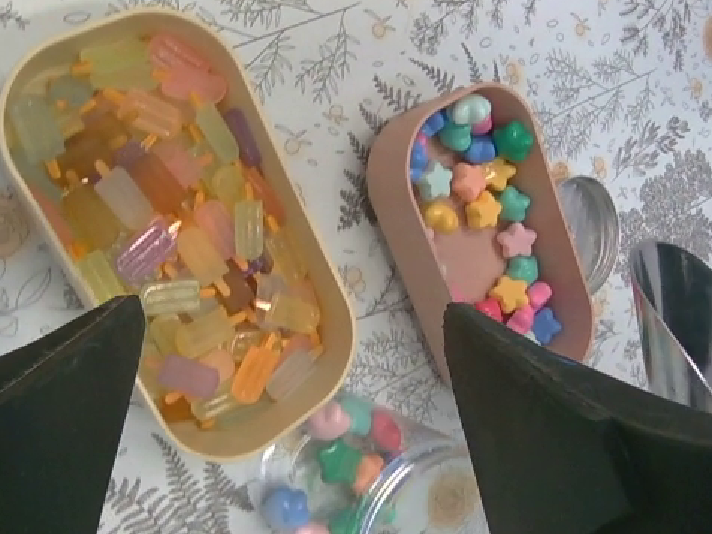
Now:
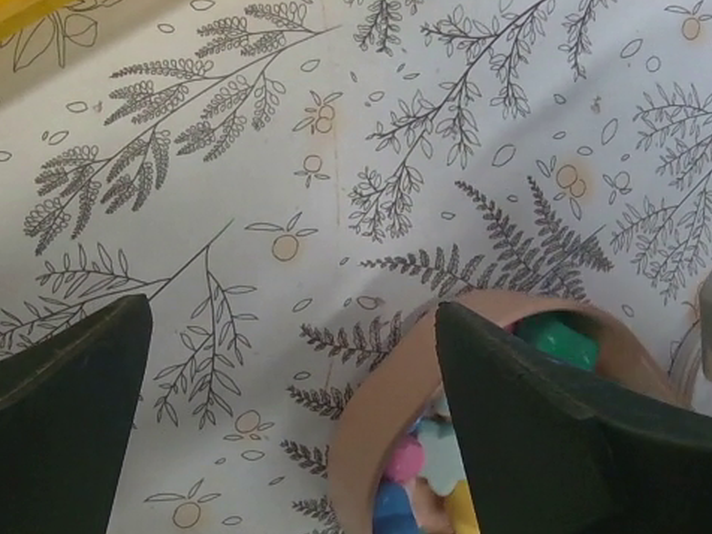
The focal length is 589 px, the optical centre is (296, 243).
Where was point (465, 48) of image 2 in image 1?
out of view
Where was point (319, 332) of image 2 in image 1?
[381, 83]
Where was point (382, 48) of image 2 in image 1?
out of view
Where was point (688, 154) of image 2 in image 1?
[566, 91]
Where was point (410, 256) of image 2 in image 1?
[432, 68]
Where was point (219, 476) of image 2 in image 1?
[313, 133]
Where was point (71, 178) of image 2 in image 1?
out of view
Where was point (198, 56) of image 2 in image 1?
out of view
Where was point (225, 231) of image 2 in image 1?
[355, 6]
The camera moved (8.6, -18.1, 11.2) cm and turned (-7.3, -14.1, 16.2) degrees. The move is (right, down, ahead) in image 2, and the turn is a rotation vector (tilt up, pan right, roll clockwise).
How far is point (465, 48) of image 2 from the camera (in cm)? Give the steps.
Same point in image 1: out of view, so can't triangulate
Depth by eye ≈ 19.6 cm
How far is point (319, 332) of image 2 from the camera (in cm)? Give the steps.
Same point in image 1: (381, 83)
Lens distortion: small
With the camera's turn undone = (381, 83) rotated by (7.3, 14.1, -16.2) degrees = (477, -54)
Disparity in y = -54 - 332 = -386 px
Pixels from centre = -54 - 243 = -297 px
Depth = (focal length * move down - pixels from centre * move ahead) / disparity = (589 * (-18.1) - (-297) * 11.2) / (-386) = (-10660.9 - (-3326.4)) / (-386) = -7334.5 / (-386) = 19.0 cm
